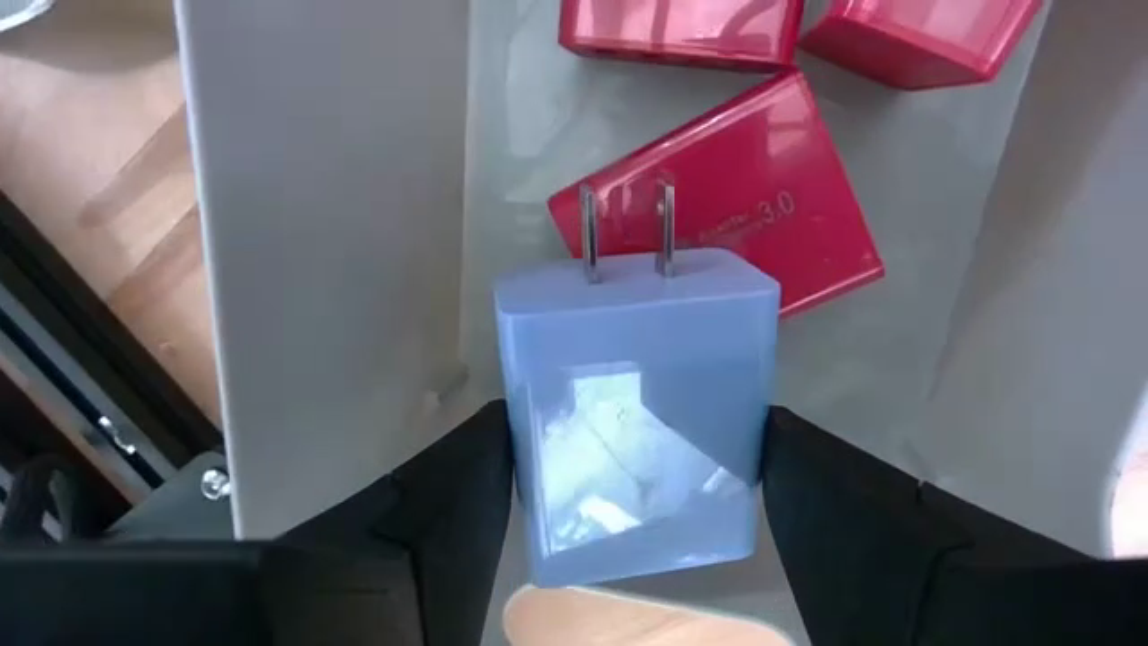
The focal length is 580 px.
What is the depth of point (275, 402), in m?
0.095
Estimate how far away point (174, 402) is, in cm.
18.6
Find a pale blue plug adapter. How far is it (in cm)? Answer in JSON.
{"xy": [639, 422], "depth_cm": 9.5}
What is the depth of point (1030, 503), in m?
0.108
